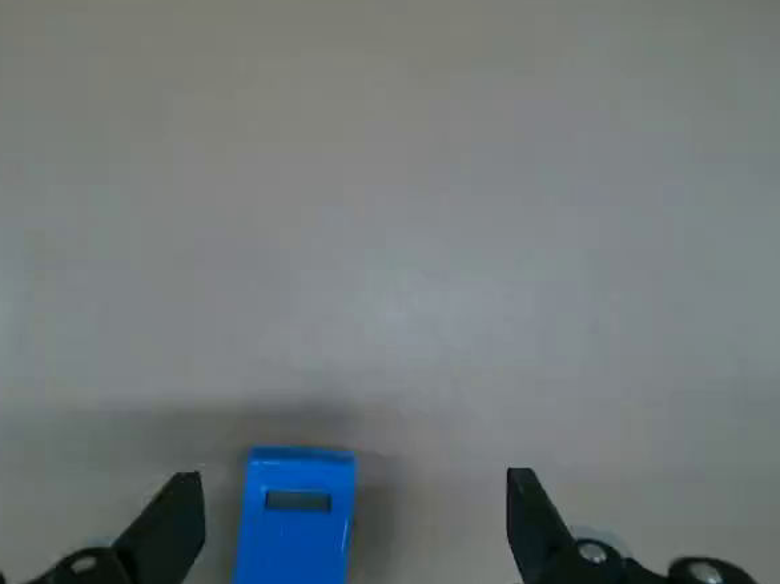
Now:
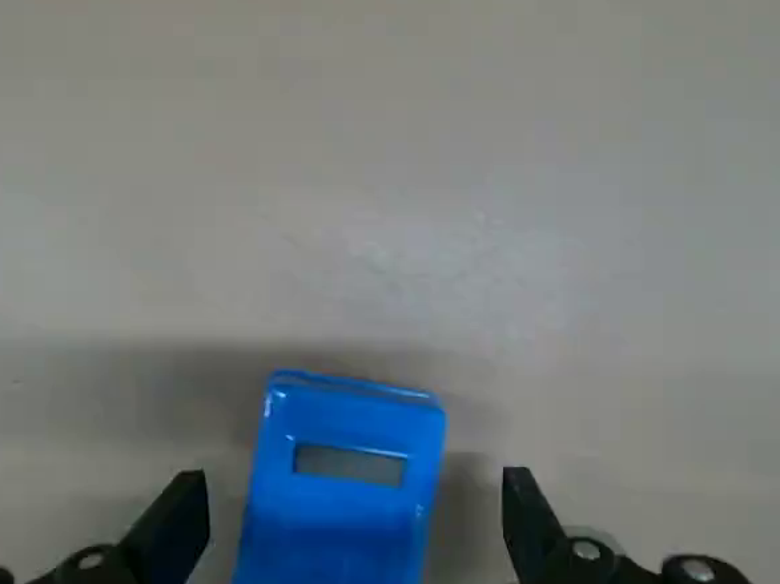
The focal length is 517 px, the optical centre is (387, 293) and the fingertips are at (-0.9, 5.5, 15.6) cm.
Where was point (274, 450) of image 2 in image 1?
[255, 496]
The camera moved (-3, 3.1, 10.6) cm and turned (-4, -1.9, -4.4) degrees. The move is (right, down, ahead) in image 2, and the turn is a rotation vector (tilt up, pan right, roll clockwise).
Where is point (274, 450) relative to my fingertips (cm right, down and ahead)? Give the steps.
Match in image 1: (255, 496)
Lens distortion: small, but the point shifts too little to triangulate reliably
Estimated depth ≈ 14.2 cm
Right of the camera = (x − centre x) × depth ÷ focal length = (274 − 387) × 14.2 ÷ 517 = -3.1 cm
Down from the camera = (y − centre y) × depth ÷ focal length = (450 − 293) × 14.2 ÷ 517 = 4.3 cm
From the fingertips = (right, down, depth) − fingertips = (-3.1, 4.3, 14.2) − (-0.9, 5.5, 15.6) = (-2.2, -1.2, -1.4) cm
If I closed now, would that point be between the fingertips? maybe
